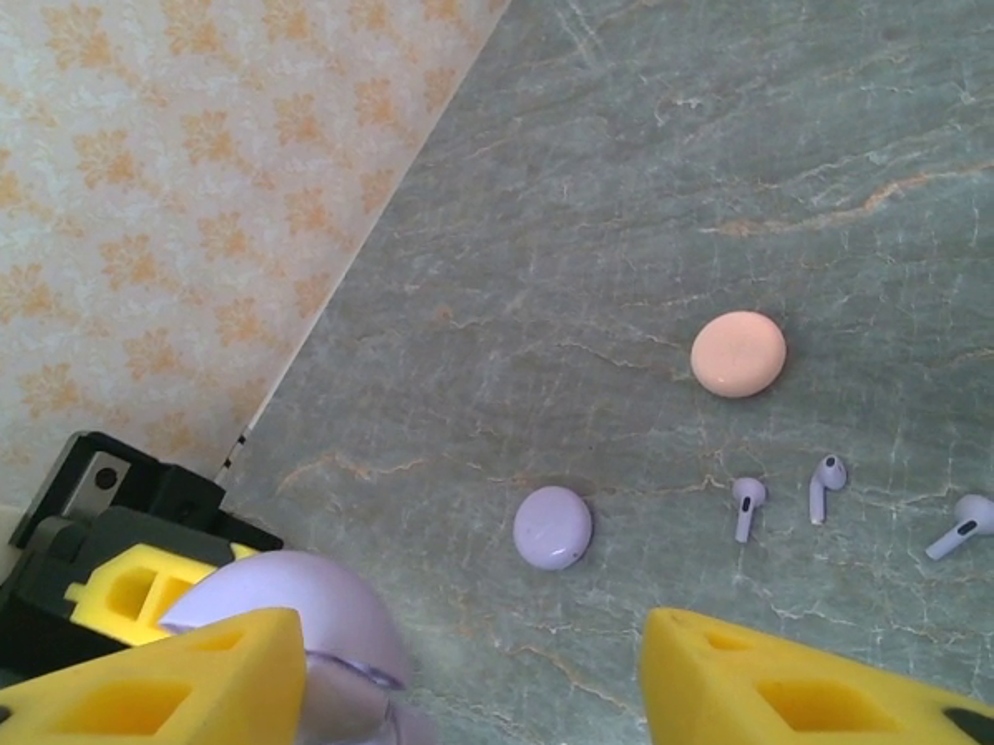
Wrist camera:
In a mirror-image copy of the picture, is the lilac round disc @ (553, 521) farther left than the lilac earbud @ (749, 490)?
no
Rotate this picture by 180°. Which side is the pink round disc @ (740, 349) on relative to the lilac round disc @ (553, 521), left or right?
left
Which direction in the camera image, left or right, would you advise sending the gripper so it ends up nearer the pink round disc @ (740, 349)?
right
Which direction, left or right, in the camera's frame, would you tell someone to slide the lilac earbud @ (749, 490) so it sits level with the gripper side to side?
left
